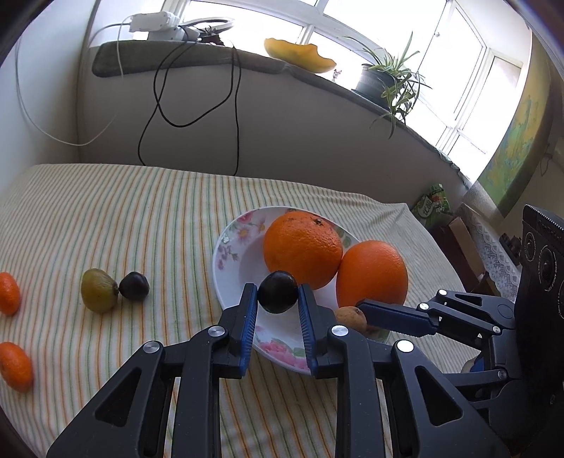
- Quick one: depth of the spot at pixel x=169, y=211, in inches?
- 8.7 inches.
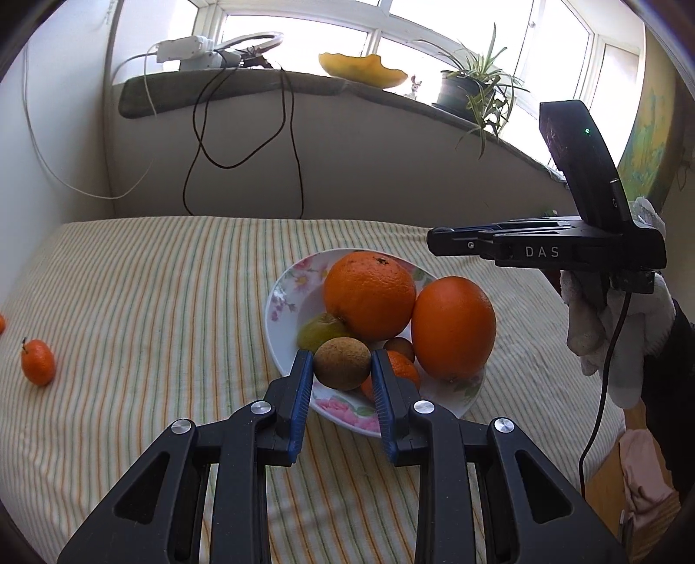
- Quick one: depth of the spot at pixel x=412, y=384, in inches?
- 3.7 inches.
